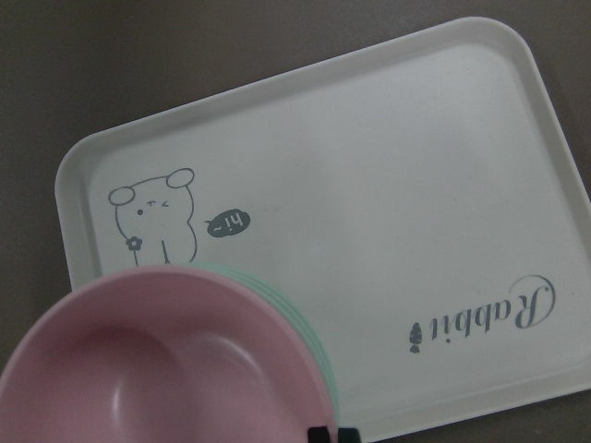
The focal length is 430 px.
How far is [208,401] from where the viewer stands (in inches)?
8.43

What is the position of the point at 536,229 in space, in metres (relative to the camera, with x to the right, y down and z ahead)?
(0.140, 0.005, 0.248)

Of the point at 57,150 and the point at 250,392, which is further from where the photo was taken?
the point at 57,150

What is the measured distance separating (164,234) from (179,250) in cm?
1.5

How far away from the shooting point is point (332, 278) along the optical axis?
0.259 meters

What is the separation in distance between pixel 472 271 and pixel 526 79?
12.1 centimetres

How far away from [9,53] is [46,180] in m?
0.103

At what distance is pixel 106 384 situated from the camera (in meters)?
0.210

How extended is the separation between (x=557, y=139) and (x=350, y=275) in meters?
0.145

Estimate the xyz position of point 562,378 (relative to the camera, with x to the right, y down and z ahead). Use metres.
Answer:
(0.147, 0.088, 0.234)

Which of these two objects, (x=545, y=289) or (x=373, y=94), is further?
(x=373, y=94)

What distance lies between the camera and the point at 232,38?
0.949ft

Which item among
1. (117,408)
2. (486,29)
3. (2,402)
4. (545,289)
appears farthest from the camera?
(486,29)

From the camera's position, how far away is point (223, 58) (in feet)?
0.945

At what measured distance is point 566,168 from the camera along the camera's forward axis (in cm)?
24.8

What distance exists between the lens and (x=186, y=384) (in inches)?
8.51

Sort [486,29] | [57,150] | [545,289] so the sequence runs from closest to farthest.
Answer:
[545,289], [486,29], [57,150]

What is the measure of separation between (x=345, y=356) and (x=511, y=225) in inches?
4.87

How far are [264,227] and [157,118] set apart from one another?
0.335 ft

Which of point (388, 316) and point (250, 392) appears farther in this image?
point (388, 316)

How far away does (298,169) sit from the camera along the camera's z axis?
0.271m

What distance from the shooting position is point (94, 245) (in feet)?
0.918

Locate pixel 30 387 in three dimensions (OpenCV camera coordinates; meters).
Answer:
(-0.120, 0.075, 0.191)
